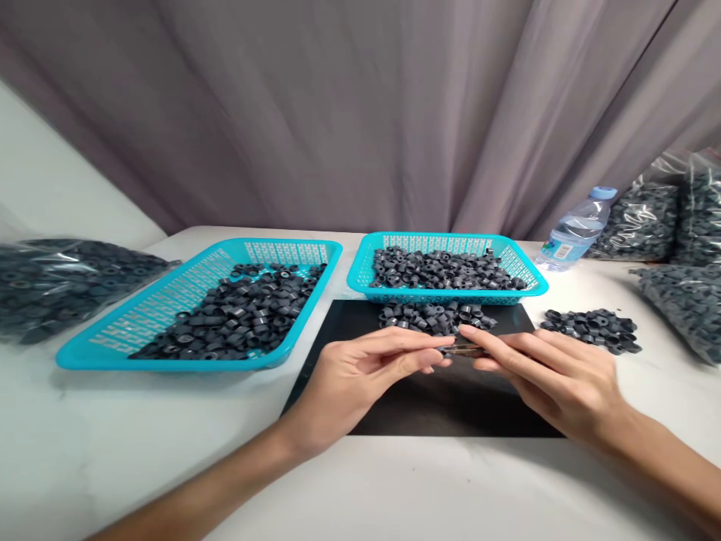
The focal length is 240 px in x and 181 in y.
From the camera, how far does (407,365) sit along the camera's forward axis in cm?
18.1

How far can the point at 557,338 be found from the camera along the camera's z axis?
0.156 metres

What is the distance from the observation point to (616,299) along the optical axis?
12.36 inches

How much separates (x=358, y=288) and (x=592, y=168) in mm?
488

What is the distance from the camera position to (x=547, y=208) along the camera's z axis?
425 millimetres

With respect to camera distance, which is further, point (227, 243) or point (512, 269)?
point (227, 243)

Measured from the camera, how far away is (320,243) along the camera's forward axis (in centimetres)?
44.4

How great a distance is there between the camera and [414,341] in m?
0.183

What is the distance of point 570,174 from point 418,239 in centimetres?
31.8

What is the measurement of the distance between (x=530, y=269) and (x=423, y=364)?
10.68 inches

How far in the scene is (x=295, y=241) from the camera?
0.453 m

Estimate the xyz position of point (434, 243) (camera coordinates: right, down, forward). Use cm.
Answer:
(14.2, -7.0, 44.4)

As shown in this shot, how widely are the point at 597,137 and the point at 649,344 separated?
1.384 ft

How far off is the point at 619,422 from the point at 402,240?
402 millimetres

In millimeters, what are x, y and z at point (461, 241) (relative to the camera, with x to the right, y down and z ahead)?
(195, -74, 434)

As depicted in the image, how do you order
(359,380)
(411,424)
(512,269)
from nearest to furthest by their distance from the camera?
1. (359,380)
2. (411,424)
3. (512,269)

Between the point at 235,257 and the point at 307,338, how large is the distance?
0.820 feet

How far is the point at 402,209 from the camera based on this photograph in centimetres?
50.8

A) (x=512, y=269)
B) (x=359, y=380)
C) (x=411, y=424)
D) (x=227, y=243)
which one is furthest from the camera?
(x=227, y=243)

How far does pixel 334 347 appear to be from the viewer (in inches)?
7.50

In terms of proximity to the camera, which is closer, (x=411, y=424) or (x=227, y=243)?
(x=411, y=424)

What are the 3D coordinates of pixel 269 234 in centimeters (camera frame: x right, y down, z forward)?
(-20.2, -11.1, 61.8)

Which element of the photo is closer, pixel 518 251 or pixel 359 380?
pixel 359 380
